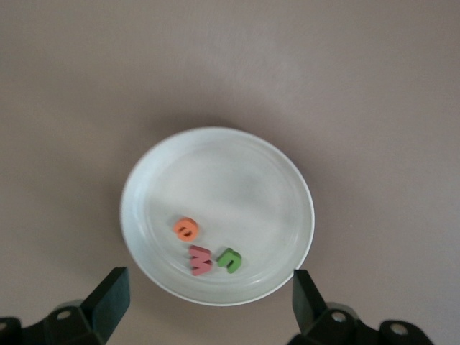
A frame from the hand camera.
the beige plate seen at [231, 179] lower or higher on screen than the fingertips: Higher
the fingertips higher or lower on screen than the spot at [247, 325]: Higher
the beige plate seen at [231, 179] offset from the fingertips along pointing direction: 135 millimetres
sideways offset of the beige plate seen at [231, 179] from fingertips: Right 11 millimetres
